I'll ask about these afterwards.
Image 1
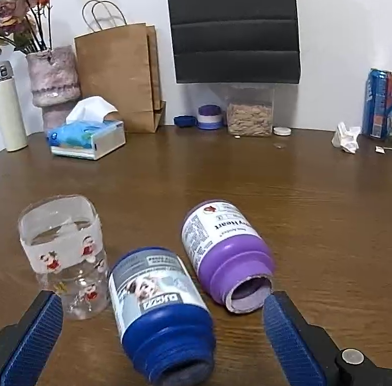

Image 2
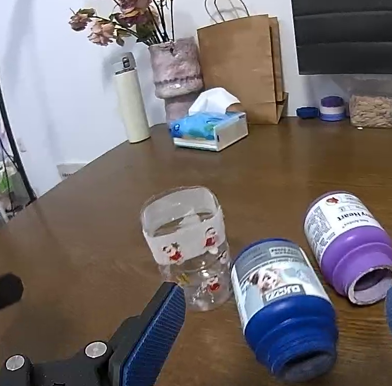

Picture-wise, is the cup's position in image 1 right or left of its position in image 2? left
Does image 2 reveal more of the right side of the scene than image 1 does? no
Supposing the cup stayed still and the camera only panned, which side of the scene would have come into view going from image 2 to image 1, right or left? right
